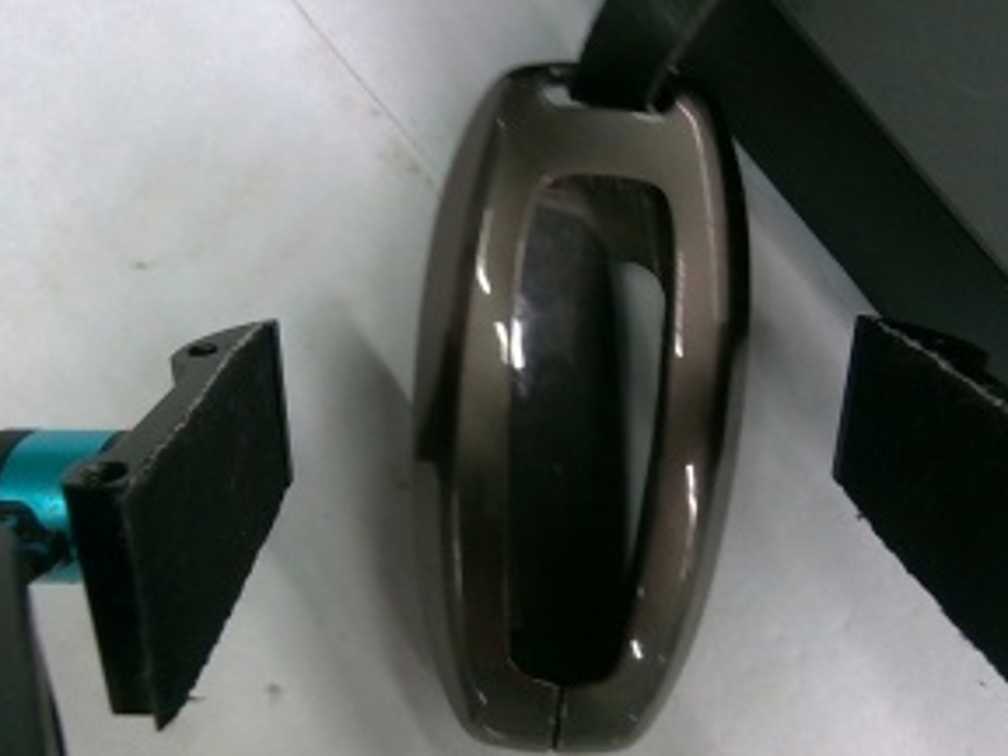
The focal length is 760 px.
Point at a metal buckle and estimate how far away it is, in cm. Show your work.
Position in the image: (603, 169)
Edges: (417, 395), (734, 426)
Size in pixels = sqrt((734 - 417)**2 + (426 - 395)**2) = 319 px
Physical size ~ 3.9 cm
Depth = focal length * physical size / size in pixels = 760 * 3.9 / 319 = 9.3 cm
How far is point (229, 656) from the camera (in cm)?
11.0
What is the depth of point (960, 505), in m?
0.07
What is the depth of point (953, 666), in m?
0.11
